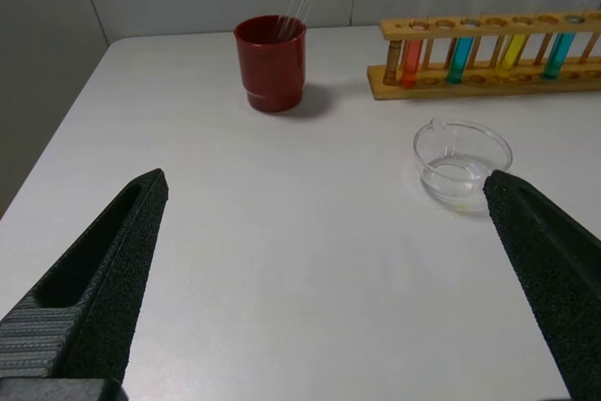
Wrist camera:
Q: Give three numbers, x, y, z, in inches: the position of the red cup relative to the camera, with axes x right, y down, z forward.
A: [-0.8, -5.9, 17.5]
